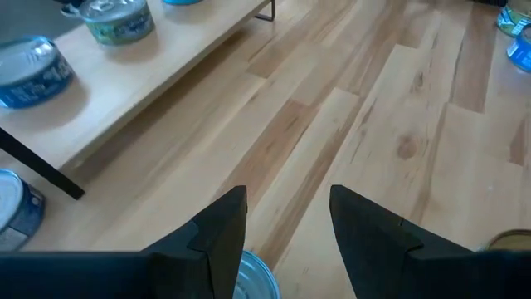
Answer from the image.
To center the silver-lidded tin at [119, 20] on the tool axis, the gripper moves 20.0 centimetres left and 9.7 centimetres up.
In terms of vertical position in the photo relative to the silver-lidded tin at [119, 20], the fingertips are further down.
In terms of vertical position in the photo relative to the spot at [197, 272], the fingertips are further up.
